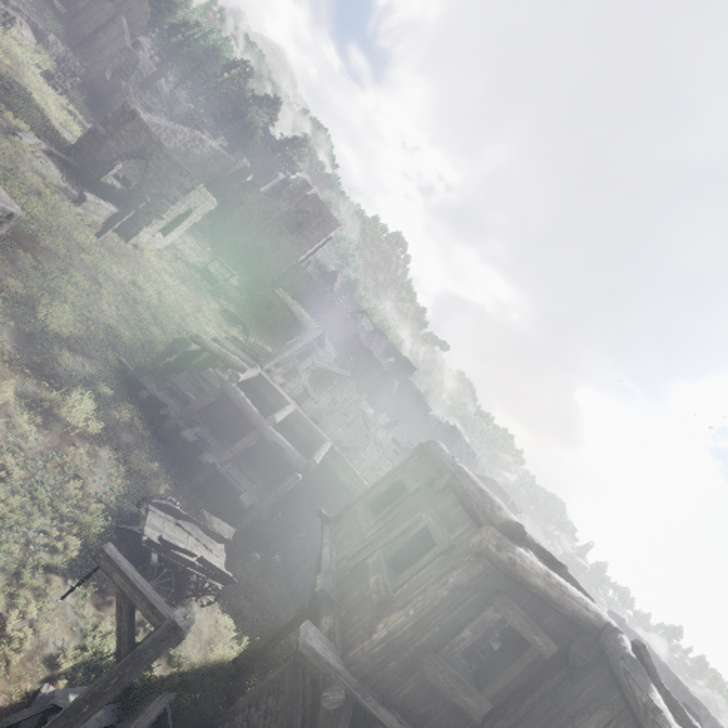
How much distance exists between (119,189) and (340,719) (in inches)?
1431

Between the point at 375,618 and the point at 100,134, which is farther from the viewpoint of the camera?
the point at 100,134

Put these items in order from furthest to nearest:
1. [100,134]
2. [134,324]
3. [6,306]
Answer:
[100,134] > [134,324] > [6,306]

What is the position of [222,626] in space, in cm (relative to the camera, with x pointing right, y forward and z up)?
(-416, 1458, -779)

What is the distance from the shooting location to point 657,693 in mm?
5818

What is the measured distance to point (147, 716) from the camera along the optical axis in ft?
33.9

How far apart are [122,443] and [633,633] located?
51.9 m

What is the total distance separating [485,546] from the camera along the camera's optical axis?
6360 mm

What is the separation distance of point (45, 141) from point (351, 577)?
28800 millimetres

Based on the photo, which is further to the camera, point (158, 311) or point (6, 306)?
point (158, 311)

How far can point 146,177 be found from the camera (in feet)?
97.6

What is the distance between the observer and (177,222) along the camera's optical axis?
111 feet

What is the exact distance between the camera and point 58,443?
13963mm

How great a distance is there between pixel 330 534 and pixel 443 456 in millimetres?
2901

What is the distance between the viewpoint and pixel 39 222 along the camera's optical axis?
66.3ft

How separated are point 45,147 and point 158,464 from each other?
18948 millimetres

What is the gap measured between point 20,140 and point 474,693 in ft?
92.7

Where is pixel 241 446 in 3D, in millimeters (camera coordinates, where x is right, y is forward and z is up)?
(-4635, 18698, -3158)

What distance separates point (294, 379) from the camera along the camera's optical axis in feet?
74.2

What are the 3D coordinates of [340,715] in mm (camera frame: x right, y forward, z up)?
(-281, 6340, -4620)

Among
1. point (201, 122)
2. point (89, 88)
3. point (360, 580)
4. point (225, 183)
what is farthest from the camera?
point (201, 122)

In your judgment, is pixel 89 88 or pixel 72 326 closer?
pixel 72 326

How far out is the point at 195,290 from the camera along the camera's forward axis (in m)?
36.4
